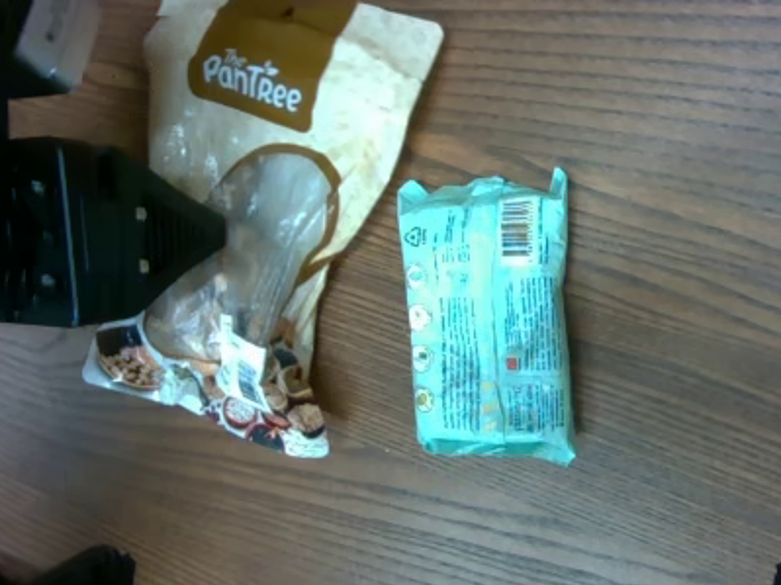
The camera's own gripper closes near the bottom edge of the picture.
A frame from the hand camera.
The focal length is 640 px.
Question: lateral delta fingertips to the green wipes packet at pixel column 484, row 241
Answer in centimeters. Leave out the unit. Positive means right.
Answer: +0.6

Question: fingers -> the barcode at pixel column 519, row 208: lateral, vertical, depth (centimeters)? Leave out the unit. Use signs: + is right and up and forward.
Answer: [+2.1, +1.4, +19.7]

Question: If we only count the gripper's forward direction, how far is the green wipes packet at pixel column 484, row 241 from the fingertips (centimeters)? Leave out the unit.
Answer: 19.6

